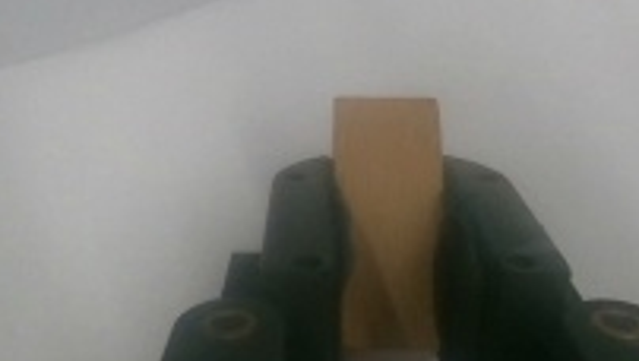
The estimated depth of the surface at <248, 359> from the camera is 66 mm.
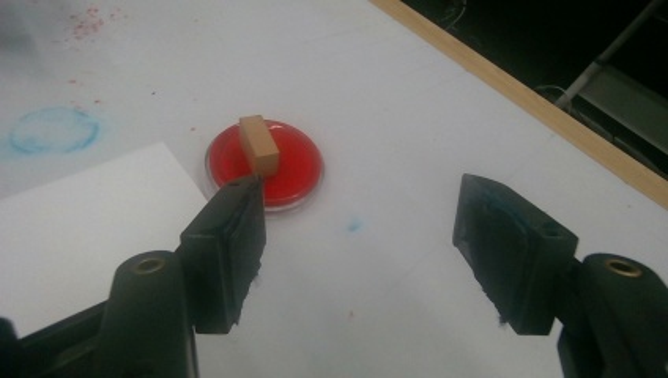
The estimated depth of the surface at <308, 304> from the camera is 194 mm.
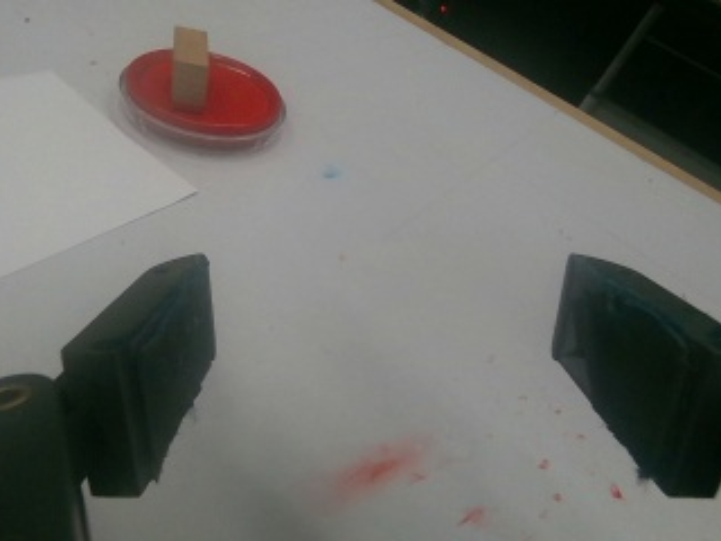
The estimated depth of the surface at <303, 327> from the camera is 178 mm.
